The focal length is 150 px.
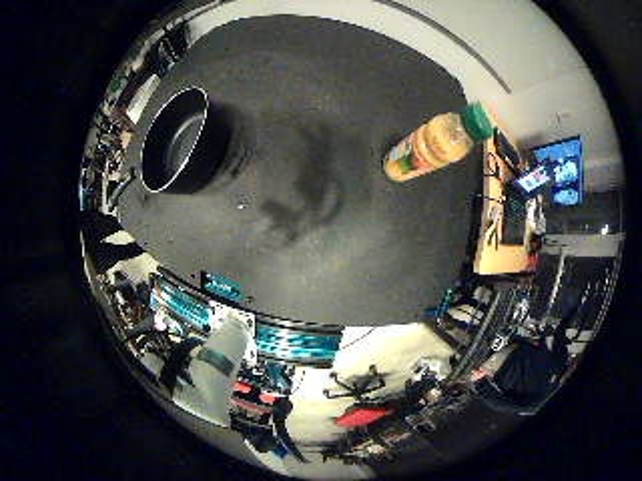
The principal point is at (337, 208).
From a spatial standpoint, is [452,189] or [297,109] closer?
[297,109]

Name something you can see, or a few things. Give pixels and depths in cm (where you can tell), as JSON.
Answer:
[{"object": "orange bottle", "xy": [432, 145], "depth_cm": 16.2}, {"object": "dark round table", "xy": [322, 121], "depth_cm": 28.9}, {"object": "lit screen", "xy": [552, 171]}, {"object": "black saucepan", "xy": [181, 141]}]

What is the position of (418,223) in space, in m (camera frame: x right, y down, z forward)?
(0.151, 0.048, 0.310)

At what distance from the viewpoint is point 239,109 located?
254 mm

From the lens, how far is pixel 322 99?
296 mm

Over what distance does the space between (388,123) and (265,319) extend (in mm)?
584

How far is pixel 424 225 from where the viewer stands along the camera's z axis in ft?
1.026

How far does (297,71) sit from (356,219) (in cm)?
38.7

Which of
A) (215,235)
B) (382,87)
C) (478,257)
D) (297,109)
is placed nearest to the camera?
(215,235)

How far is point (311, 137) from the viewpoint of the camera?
281 millimetres

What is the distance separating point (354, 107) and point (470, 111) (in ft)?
0.850

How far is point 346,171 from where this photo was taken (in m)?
0.288

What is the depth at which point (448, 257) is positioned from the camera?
1.049ft

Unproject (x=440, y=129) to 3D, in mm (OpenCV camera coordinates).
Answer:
(104, -82, 146)

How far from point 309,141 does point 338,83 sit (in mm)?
180

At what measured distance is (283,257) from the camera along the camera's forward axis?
244 millimetres

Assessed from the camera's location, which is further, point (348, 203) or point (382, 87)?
point (382, 87)

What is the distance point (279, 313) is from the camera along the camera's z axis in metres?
0.228
